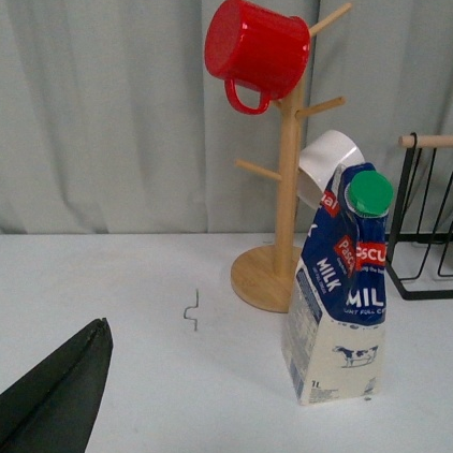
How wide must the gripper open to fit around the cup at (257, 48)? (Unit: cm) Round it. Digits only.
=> 9
